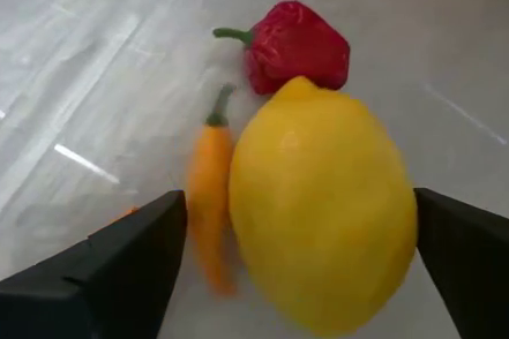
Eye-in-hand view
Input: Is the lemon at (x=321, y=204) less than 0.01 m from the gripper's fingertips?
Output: no
